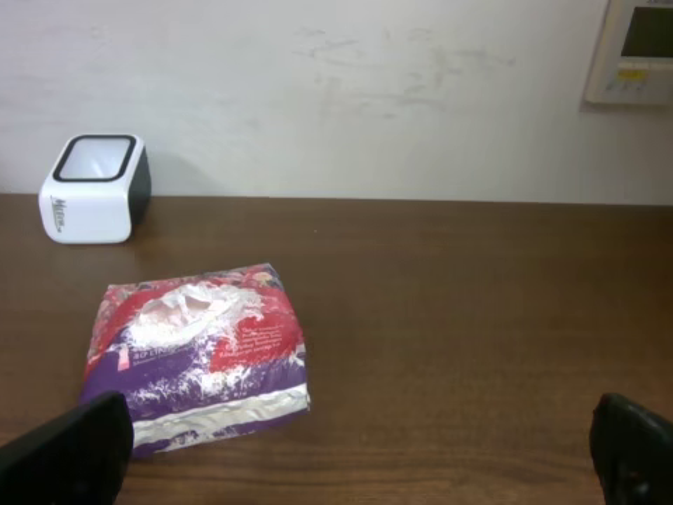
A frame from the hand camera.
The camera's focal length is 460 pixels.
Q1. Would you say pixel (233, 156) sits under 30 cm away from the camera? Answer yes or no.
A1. No.

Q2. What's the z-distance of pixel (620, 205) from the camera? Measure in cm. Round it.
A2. About 64 cm.

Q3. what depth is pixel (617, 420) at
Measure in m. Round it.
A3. About 0.08 m.

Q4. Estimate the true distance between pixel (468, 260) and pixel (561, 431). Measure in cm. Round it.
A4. About 23 cm.

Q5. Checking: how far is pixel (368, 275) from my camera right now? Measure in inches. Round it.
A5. About 18 in.

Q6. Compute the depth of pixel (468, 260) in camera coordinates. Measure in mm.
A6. About 495 mm.

